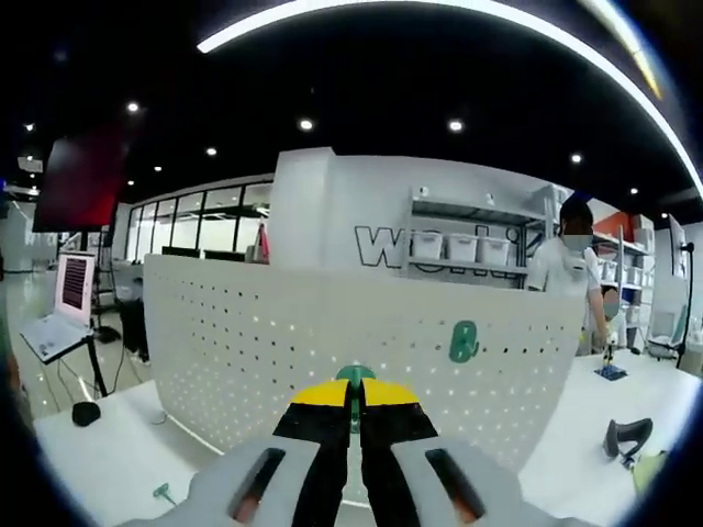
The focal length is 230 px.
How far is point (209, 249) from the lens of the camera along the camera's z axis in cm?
369.2

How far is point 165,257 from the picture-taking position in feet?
0.997

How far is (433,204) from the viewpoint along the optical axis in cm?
209.1

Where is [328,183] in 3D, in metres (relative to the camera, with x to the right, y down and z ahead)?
(-0.321, -1.077, 2.707)

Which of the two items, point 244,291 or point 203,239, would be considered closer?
point 244,291

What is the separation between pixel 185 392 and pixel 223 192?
442.3 cm

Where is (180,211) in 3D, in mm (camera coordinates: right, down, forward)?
(-3929, -1354, 4025)

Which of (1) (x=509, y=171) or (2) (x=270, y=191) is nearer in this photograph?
(1) (x=509, y=171)

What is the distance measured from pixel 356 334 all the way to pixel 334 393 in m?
0.145

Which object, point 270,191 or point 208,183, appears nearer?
point 270,191

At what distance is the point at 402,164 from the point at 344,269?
4.990 feet

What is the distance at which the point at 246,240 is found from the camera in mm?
3576

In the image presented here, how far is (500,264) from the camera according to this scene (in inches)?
74.28

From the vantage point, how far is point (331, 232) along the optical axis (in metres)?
2.792

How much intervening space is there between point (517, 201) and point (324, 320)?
318.7cm

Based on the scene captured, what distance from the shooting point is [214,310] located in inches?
10.79

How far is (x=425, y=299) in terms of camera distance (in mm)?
218
